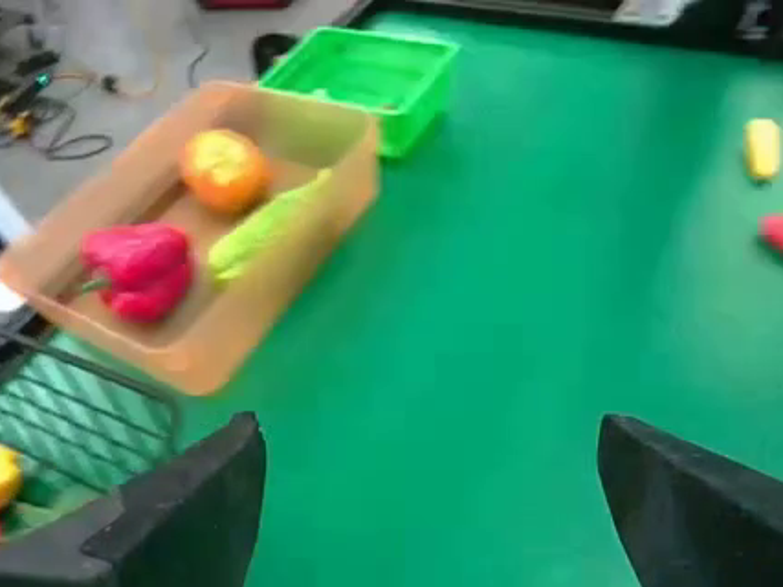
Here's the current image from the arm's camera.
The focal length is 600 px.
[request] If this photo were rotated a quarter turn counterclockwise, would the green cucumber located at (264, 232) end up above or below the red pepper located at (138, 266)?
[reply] Above.
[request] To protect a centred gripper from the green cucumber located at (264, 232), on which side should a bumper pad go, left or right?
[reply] Left.
